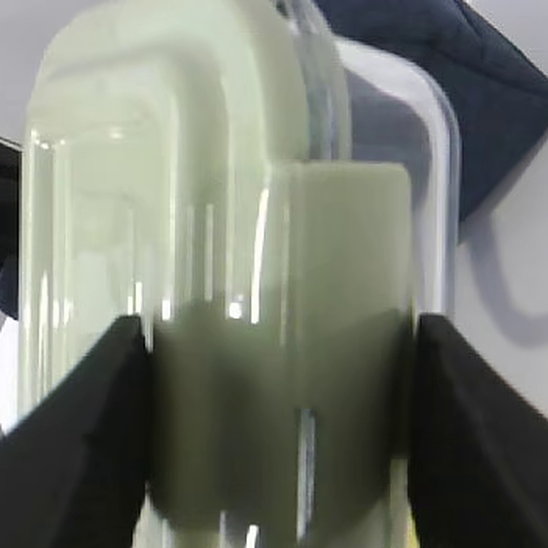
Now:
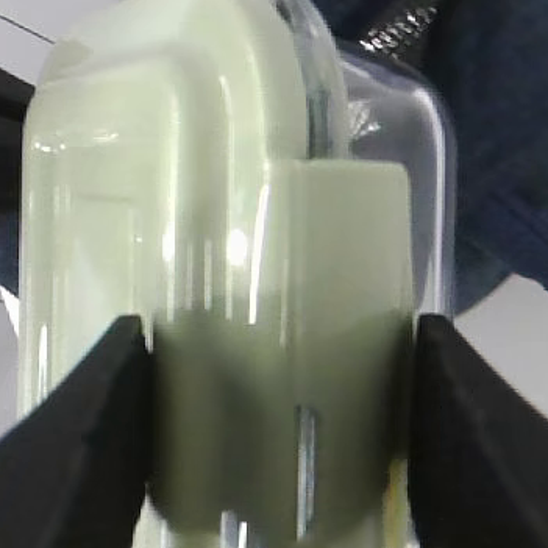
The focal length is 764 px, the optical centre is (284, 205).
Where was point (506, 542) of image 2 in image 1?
on the gripper
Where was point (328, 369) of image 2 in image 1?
moved
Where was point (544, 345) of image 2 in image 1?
hidden
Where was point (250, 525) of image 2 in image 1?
moved
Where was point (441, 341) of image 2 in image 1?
on the gripper
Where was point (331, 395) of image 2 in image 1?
moved
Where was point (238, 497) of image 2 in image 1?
moved
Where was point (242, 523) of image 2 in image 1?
moved
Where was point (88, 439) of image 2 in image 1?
on the gripper
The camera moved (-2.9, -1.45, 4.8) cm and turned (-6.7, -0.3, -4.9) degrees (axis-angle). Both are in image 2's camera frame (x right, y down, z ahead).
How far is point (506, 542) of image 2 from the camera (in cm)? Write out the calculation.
In image 1: it moves with the camera, so can't triangulate
Estimated depth ≈ 7.1 cm
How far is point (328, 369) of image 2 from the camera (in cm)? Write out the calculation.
In image 1: it moved, so can't triangulate
Estimated depth ≈ 9.6 cm
